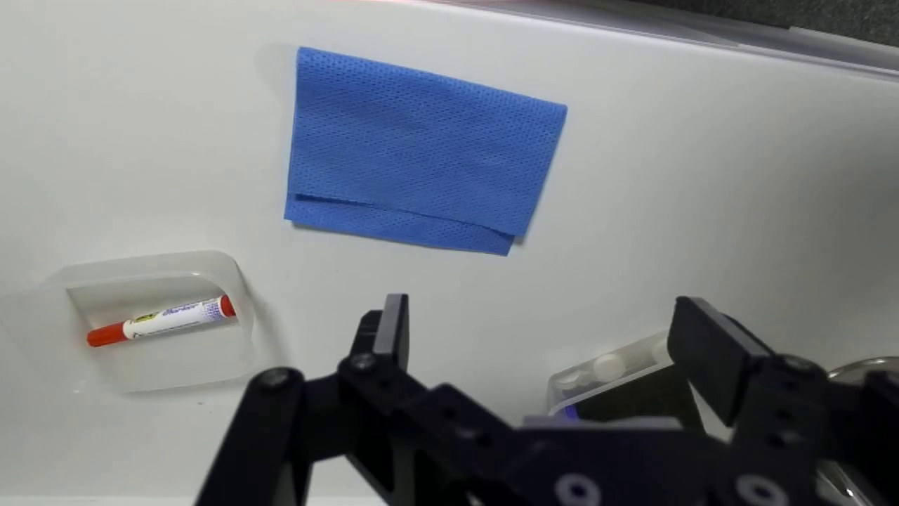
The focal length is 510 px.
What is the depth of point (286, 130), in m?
0.367
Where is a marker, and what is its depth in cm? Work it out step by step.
Pixel: (173, 319)
Endpoints: (87, 342), (232, 305)
Apparent size = √((232 - 87)² + (342 - 305)²) = 150 px
True size ≈ 12.5 cm
Depth = focal length · true size / apparent size = 510 · 12.5 / 150 = 42.5 cm
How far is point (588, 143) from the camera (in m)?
0.389
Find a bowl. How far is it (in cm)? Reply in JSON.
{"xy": [155, 269], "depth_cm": 41.8}
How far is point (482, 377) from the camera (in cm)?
52.1
